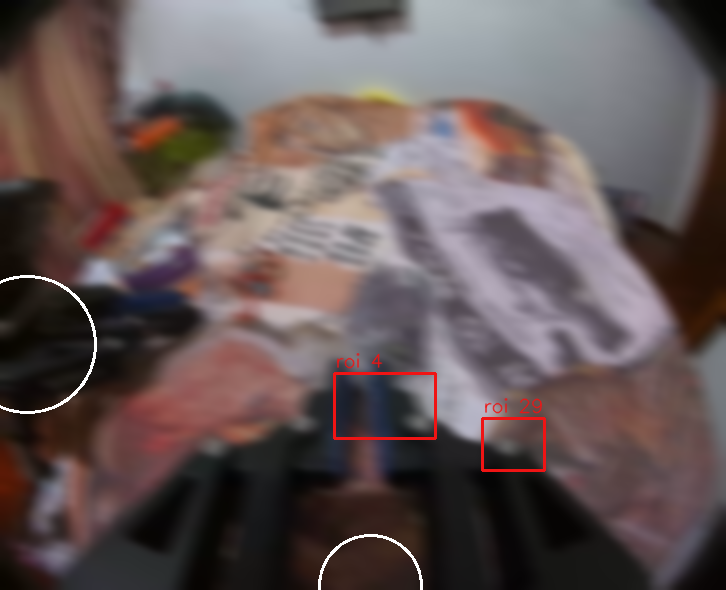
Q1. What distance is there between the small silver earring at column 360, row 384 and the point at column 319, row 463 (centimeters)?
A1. 5.4

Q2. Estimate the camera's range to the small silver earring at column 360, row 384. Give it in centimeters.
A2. 12.0

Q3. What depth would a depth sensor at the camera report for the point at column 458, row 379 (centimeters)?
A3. 11.4

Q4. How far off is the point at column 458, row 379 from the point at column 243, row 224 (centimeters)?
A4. 28.4

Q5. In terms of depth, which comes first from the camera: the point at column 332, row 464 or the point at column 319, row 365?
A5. point at column 332, row 464

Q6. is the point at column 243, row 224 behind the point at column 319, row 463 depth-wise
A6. Yes

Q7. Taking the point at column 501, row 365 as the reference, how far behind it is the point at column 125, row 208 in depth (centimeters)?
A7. 81.4

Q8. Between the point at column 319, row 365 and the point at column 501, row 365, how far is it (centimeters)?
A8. 8.6

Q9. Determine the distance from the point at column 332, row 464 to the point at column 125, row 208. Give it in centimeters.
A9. 144.1

